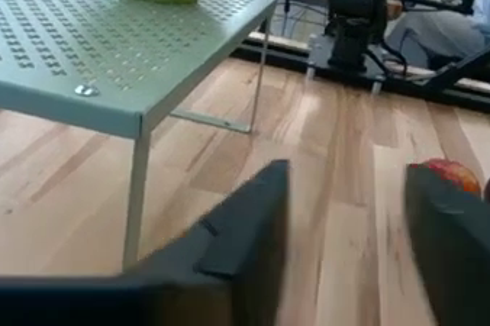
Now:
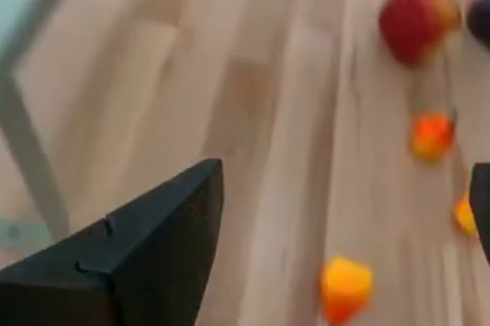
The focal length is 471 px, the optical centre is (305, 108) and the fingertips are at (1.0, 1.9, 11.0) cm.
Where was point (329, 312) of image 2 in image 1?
out of view
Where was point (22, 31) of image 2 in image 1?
[164, 101]
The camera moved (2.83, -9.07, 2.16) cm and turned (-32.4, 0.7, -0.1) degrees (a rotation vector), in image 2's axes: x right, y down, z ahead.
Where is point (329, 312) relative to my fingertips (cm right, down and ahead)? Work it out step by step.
In image 1: out of view, so can't triangulate
Depth ≈ 25.9 cm
Right of the camera = (x − centre x) × depth / focal length = (329 − 305) × 25.9 / 471 = 1.3 cm
Down from the camera = (y − centre y) × depth / focal length = (312 − 108) × 25.9 / 471 = 11.2 cm
From the fingertips = (right, down, depth) − fingertips = (1.3, 11.2, 25.9) − (1.0, 1.9, 11.0) = (0.3, 9.3, 14.9) cm
Between the fingers? no
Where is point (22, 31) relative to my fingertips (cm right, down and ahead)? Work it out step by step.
In image 1: (164, 101)
Lens distortion: small
With the camera's turn undone = (164, 101) rotated by (32.4, -0.7, 0.1) degrees = (129, -202)
Disparity in y = -202 − 31 = -233 px
Pixels from centre = -202 − 108 = -310 px
Depth = (focal length × move down − pixels from centre × move ahead) / disparity = (471 × (-9.07) − (-310) × 2.16) / (-233) = (-4271.97 − (-669.6)) / (-233) = -3602.37 / (-233) = 15.5 cm
Right of the camera = (x − centre x) × depth / focal length = (22 − 305) × 15.5 / 471 = -9.3 cm
Down from the camera = (y − centre y) × depth / focal length = (31 − 108) × 15.5 / 471 = -2.5 cm
From the fingertips = (right, down, depth) − fingertips = (-9.3, -2.5, 15.5) − (1.0, 1.9, 11.0) = (-10.3, -4.4, 4.5) cm
Between the fingers? no
